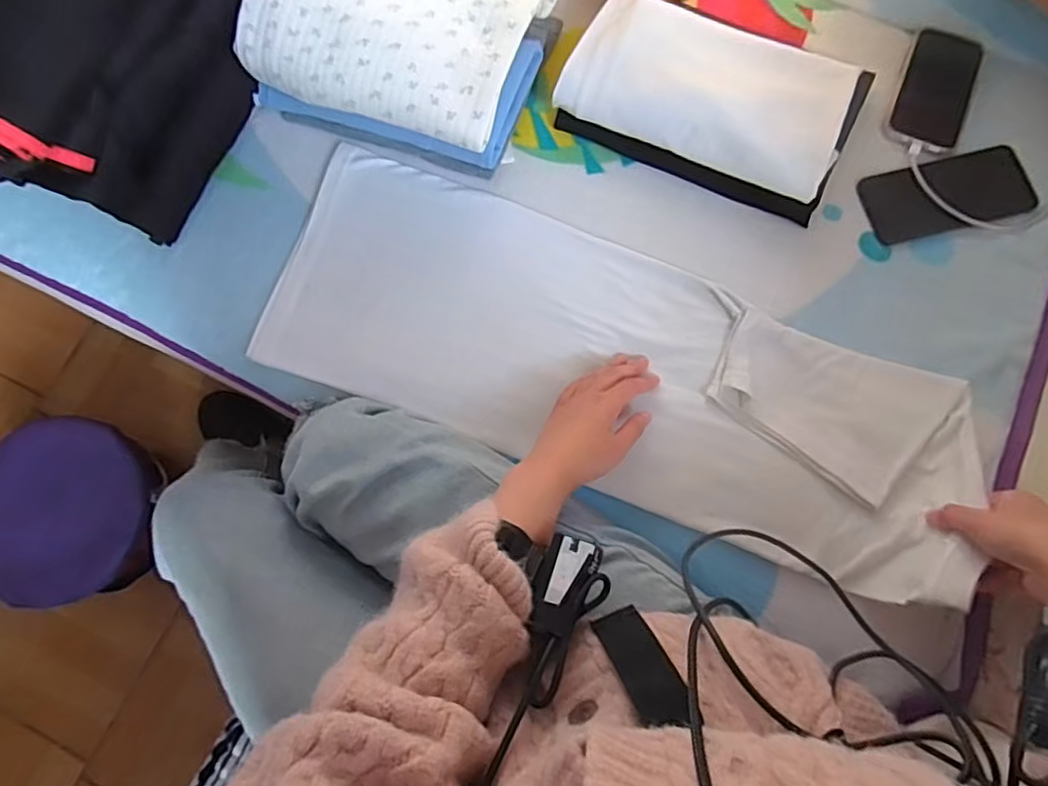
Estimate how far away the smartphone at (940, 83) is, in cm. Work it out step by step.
Edges: (959, 35), (923, 146)
True span parallel to the image plane ≈ 12.3 cm
Apparent span = √((959 - 923)² + (146 - 35)²) = 117 px
Focal length ≈ 620 px
Depth = focal length × true span / apparent span = 620 × 12.3 / 117 = 65.2 cm
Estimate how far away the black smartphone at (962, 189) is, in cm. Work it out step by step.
Edges: (864, 213), (1028, 176)
True span parallel to the image plane ≈ 17.0 cm
Apparent span = √((1028 - 864)² + (213 - 176)²) = 168 px
Depth = focal length × true span / apparent span = 620 × 17.0 / 168 = 62.7 cm
